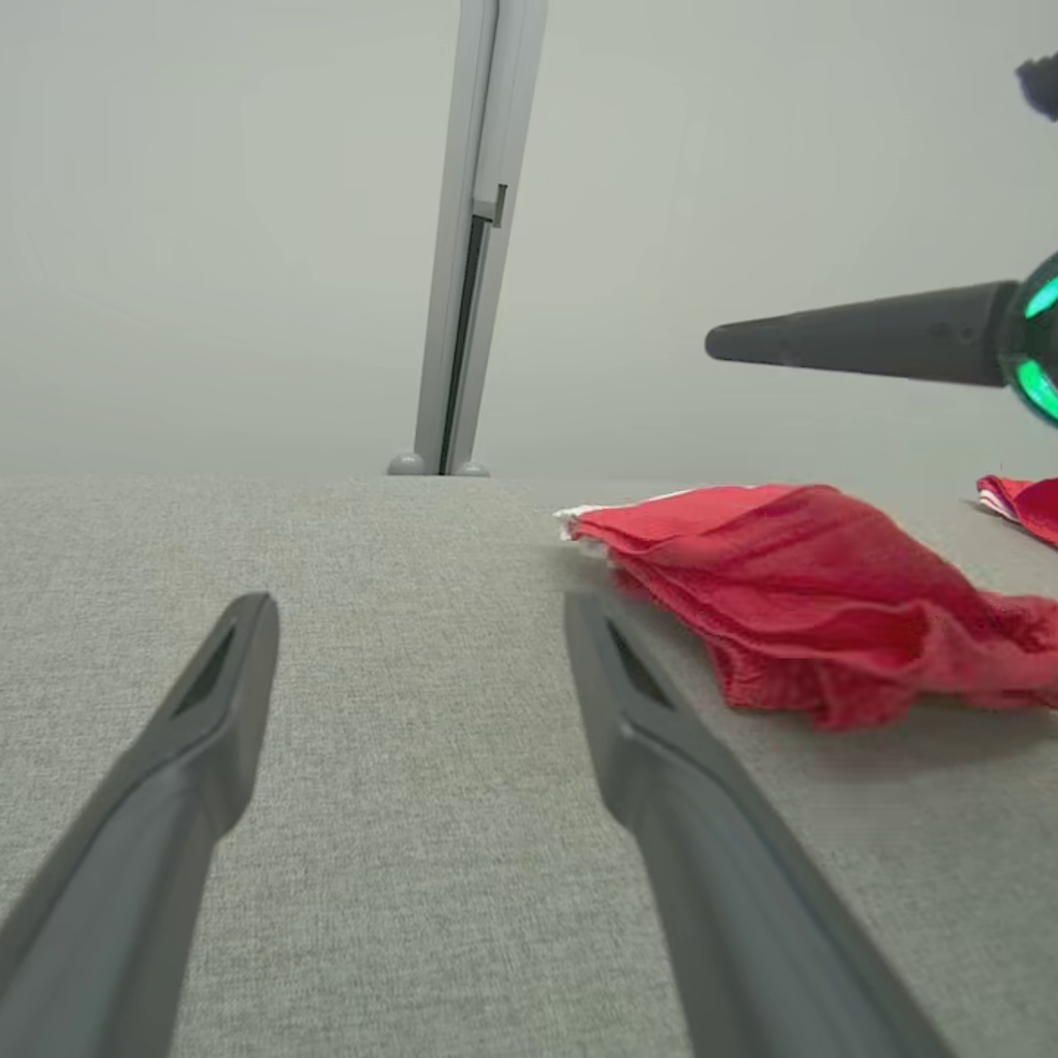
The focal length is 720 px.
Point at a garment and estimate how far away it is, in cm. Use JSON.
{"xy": [845, 626], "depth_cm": 25.4}
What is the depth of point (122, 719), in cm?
22.9
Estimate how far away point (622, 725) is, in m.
0.08
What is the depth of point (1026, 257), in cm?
73.9
